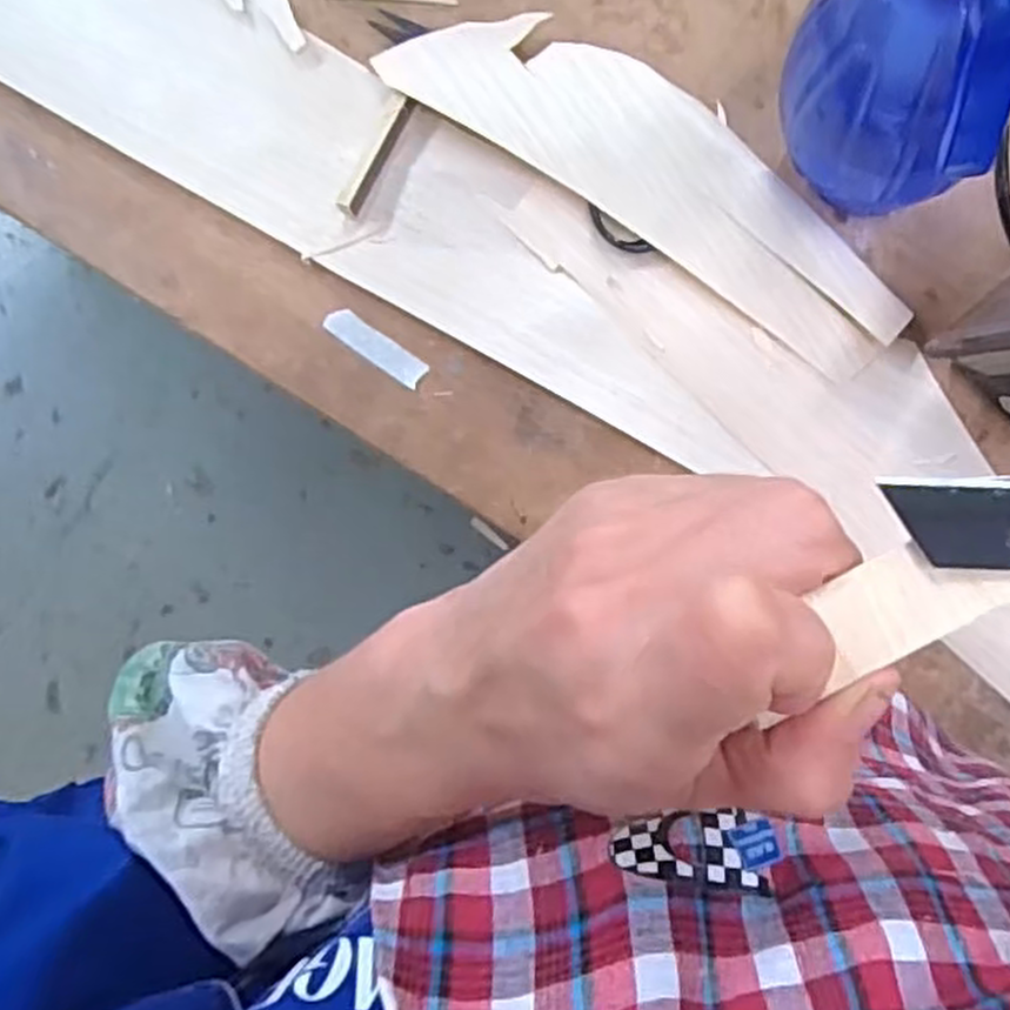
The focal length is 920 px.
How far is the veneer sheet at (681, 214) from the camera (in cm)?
60.5
